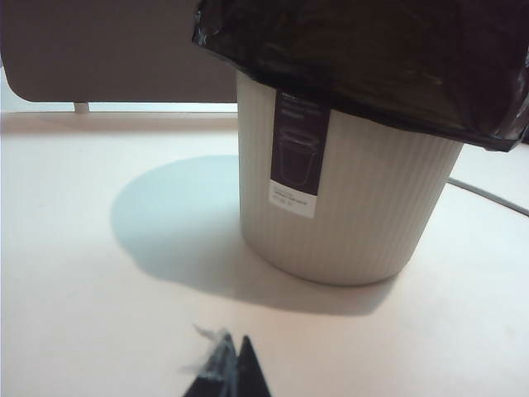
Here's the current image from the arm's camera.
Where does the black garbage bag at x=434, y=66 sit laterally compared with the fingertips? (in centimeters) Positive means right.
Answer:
+10.1
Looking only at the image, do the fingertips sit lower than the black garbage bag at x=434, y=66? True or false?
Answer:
True
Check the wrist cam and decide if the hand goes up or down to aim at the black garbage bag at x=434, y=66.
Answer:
up
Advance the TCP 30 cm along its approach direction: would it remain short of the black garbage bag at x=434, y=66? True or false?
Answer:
False
